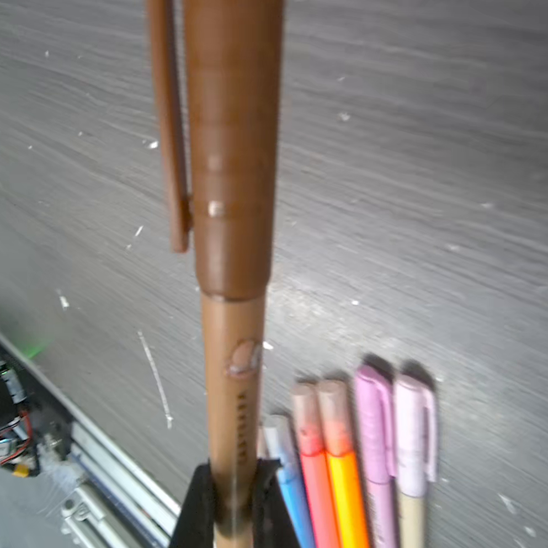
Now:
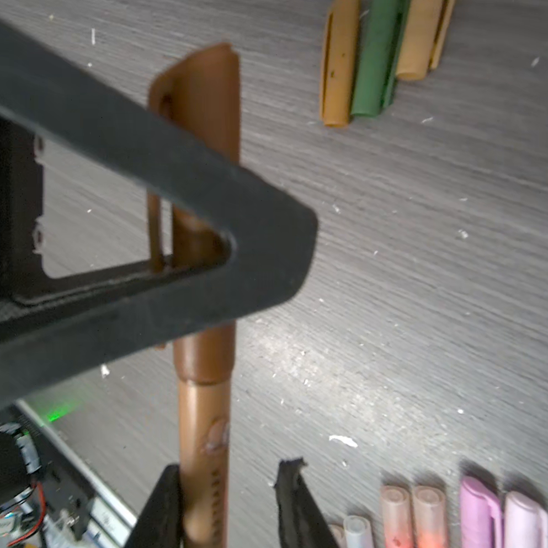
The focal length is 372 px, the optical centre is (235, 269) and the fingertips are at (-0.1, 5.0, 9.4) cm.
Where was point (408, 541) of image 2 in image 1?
[315, 431]
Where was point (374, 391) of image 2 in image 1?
[281, 292]
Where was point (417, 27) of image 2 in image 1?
out of view
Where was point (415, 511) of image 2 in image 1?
[320, 402]
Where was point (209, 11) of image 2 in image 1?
out of view
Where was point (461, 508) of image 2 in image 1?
[358, 396]
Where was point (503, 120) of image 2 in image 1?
out of view
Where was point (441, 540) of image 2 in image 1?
[342, 427]
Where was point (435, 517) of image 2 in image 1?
[335, 406]
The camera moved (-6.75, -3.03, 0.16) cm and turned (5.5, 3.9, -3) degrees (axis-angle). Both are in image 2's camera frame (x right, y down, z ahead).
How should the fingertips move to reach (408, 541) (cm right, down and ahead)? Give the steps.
Same point in image 1: (315, 431)
Lens distortion: small
Corrected for the turn = (315, 431) rotated by (-5.5, -3.9, 3) degrees = (282, 477)
Shift in x = 282 − 408 = -126 px
Pixels from centre = 282 − 235 = 47 px
Depth = (focal length × move right − pixels from centre × move ahead) / shift = (372 × (-6.75) − 47 × 0.16) / (-126) = (-2511 − 7.52) / (-126) = -2518.52 / (-126) = 20.0 cm
Right of the camera ≈ 9.4 cm
Down from the camera ≈ 13.7 cm
Offset = (right, down, depth) − fingertips = (9.4, 13.7, 20.0) − (-0.1, 5.0, 9.4) = (9.5, 8.7, 10.6) cm
Would the fingertips close on that exact spot? no
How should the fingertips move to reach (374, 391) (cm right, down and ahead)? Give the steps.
Same point in image 1: (281, 292)
Lens distortion: small
Corrected for the turn = (281, 292) rotated by (-5.5, -3.9, 3) degrees = (254, 330)
Shift in x = 254 − 374 = -120 px
Pixels from centre = 254 − 235 = 19 px
Depth = (focal length × move right − pixels from centre × move ahead) / shift = (372 × (-6.75) − 19 × 0.16) / (-120) = (-2511 − 3.04) / (-120) = -2514.04 / (-120) = 21.0 cm
Right of the camera ≈ 7.9 cm
Down from the camera ≈ 6.4 cm
Offset = (right, down, depth) − fingertips = (7.9, 6.4, 21.0) − (-0.1, 5.0, 9.4) = (8.0, 1.4, 11.6) cm
Would the fingertips close on that exact spot? no
